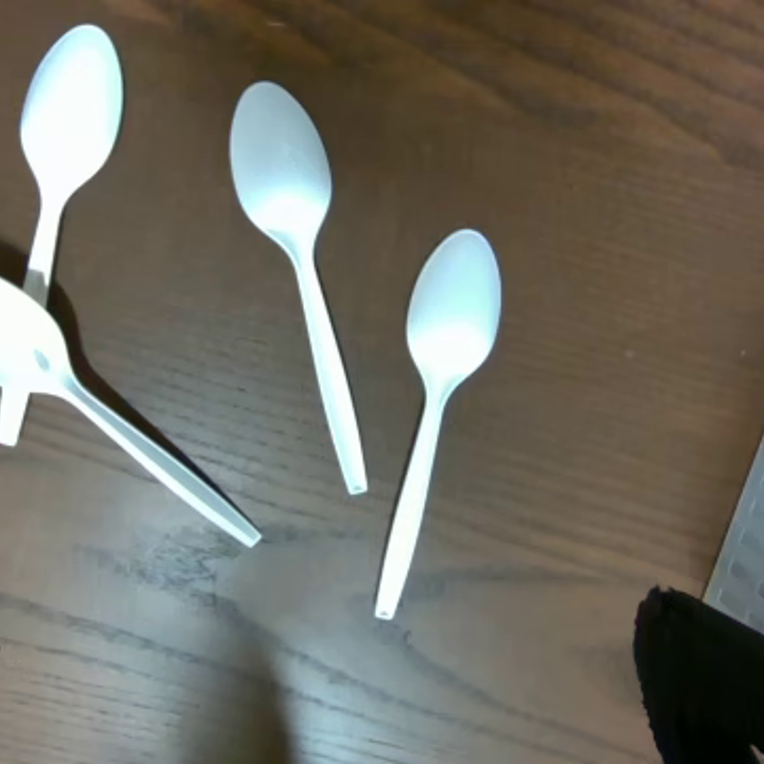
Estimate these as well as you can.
> What advance is still needed to bring the fingertips level with the white spoon at pixel [281, 166]? Roughly is fine.
Approx. 8 inches.
